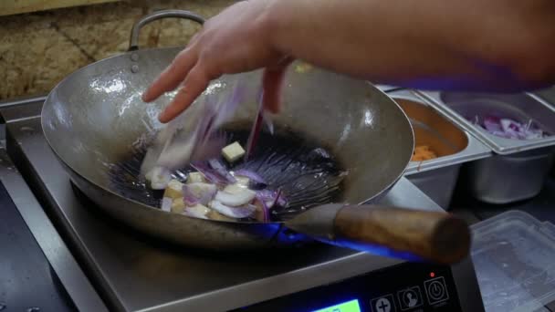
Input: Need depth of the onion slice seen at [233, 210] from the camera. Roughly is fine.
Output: 86 centimeters
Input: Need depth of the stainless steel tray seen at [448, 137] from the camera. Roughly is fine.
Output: 121 centimeters
